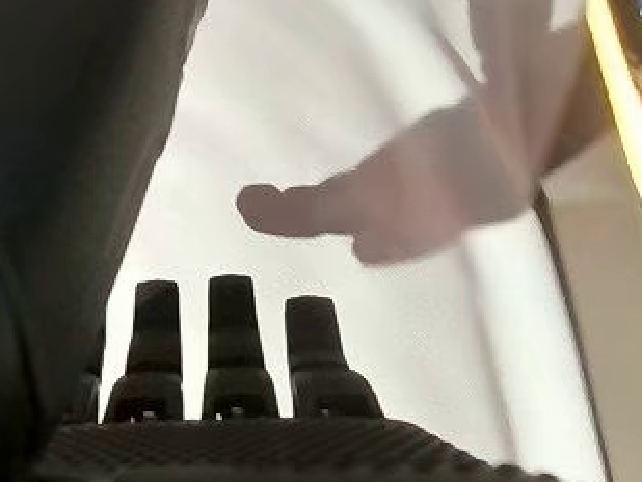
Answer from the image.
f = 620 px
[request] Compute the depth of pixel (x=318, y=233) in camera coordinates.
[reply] 33.8 centimetres.
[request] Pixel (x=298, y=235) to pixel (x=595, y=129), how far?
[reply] 28.8 centimetres.
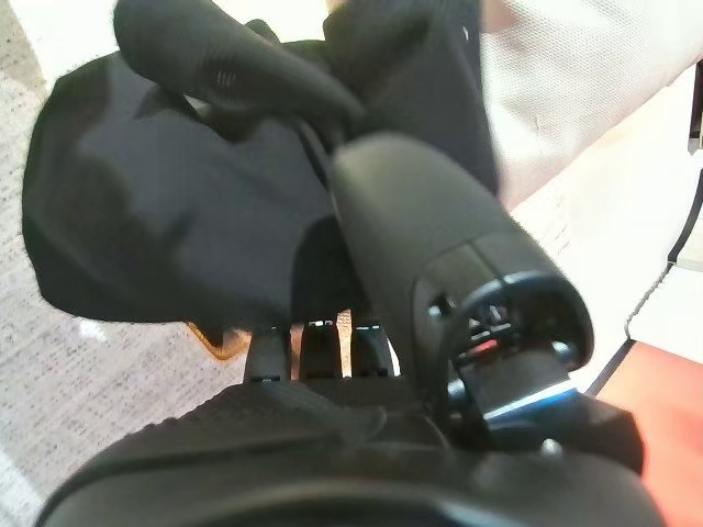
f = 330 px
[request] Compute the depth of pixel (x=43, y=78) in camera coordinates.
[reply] 49.0 centimetres.
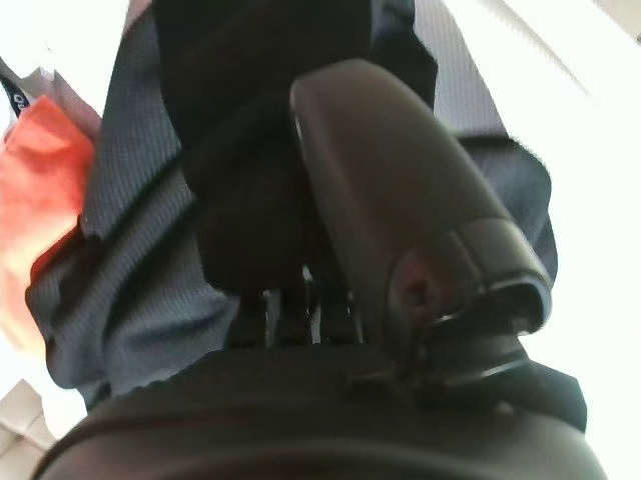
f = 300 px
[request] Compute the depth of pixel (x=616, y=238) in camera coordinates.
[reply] 21.1 centimetres.
